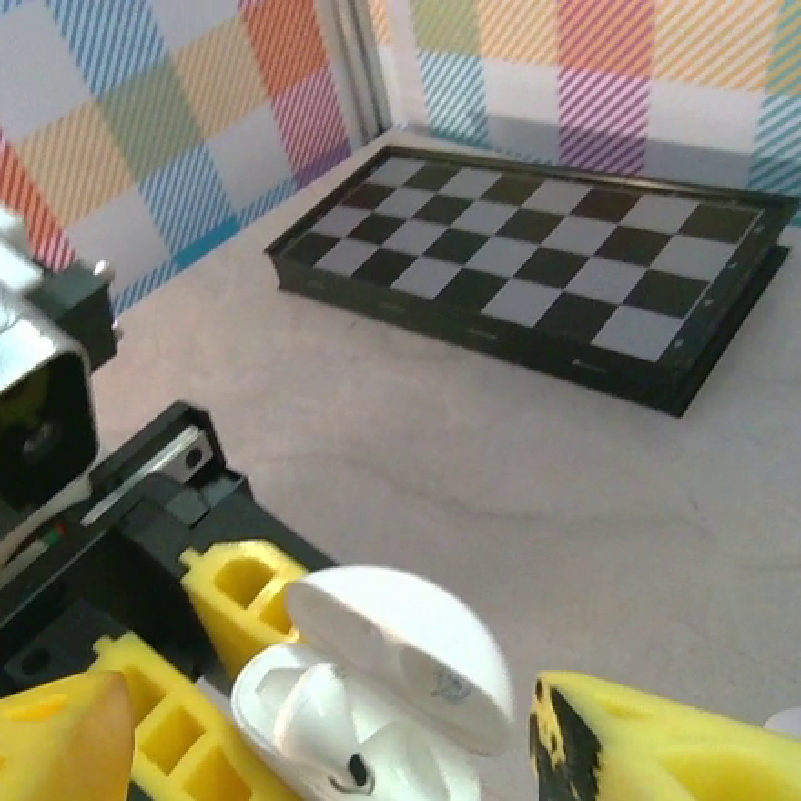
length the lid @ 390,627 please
About 1.6 in.
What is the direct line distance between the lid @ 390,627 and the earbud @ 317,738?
It comes to 0.8 in.
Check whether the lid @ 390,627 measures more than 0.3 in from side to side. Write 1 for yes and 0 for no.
1
